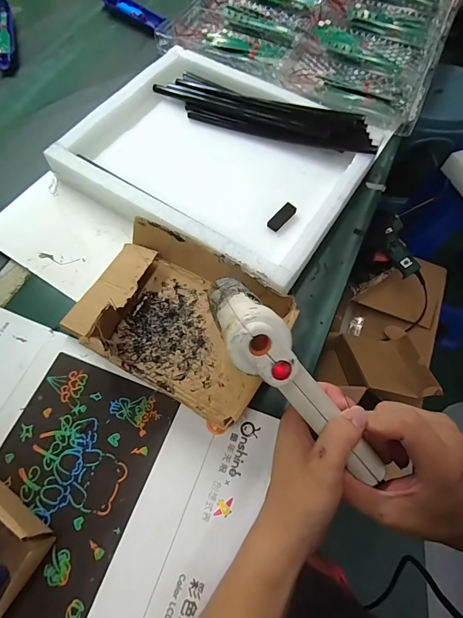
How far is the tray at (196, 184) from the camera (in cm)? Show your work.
Opposite edges: (103, 101), (338, 216)
True span ≈ 35.9 cm
Span in pixels = sqrt((338 - 103)^2 + (216 - 101)^2) = 262 px
Focal length ≈ 350 px
Depth = focal length * true span / span in pixels = 350 * 35.9 / 262 = 48.0 cm
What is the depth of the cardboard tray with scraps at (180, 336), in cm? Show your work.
Opposite edges: (90, 286), (258, 390)
True span ≈ 20.8 cm
Span in pixels = sqrt((258 - 90)^2 + (390 - 286)^2) = 198 px
Depth = focal length * true span / span in pixels = 350 * 20.8 / 198 = 36.8 cm
